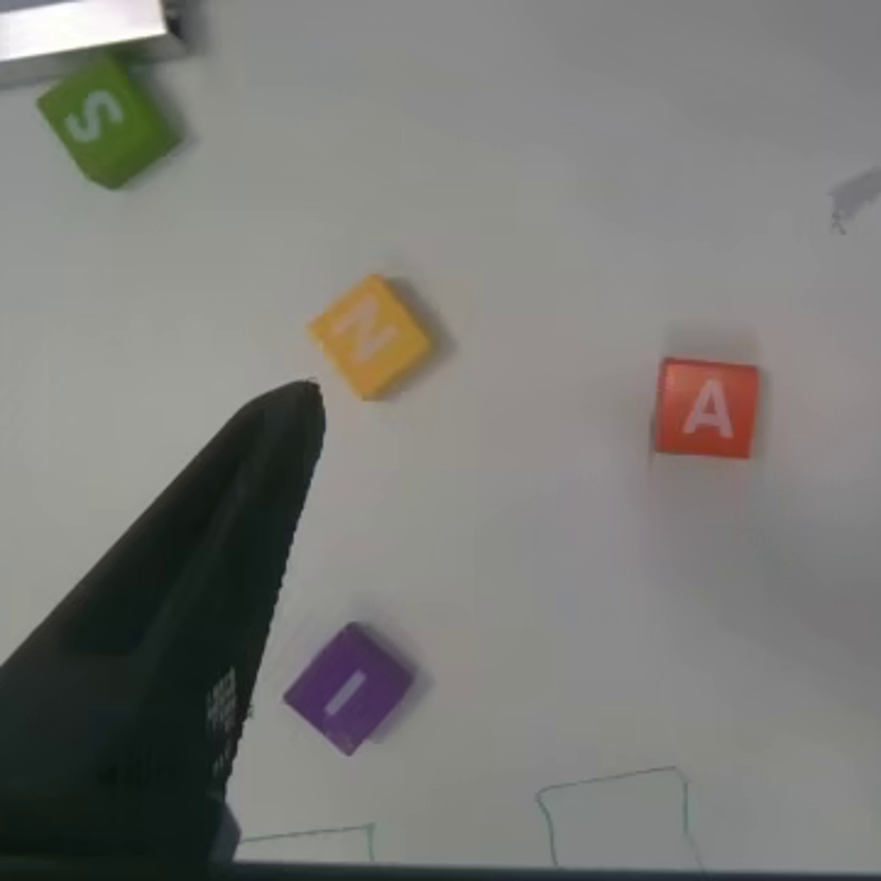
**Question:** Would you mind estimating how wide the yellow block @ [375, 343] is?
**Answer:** Around 2.9cm.

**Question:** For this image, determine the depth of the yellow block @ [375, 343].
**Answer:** Around 25.2cm.

